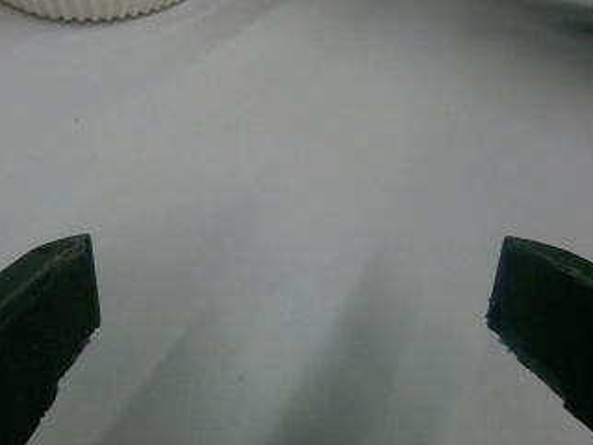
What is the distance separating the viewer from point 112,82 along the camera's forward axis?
18.8cm

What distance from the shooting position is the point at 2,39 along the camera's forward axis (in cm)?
19.1

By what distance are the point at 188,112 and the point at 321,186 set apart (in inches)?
2.85

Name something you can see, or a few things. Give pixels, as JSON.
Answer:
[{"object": "basket", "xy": [91, 6]}]

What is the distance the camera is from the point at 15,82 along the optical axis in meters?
0.18

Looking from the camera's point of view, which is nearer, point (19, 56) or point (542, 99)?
point (19, 56)

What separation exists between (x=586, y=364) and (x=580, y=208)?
6.01 inches

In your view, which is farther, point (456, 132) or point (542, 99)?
point (542, 99)

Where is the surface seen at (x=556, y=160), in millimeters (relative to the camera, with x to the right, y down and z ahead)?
(131, -31, 216)

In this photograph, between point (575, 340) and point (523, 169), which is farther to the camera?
point (523, 169)

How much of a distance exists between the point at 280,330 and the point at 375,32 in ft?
0.69

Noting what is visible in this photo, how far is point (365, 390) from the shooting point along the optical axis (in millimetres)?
127

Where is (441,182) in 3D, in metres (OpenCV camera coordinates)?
(0.065, -0.018, 0.190)

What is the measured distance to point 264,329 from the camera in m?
0.13

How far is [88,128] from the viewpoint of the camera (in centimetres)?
16.8

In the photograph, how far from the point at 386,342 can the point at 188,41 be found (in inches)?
7.31

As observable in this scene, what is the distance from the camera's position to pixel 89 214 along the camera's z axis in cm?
14.4

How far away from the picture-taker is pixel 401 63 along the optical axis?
0.24 m
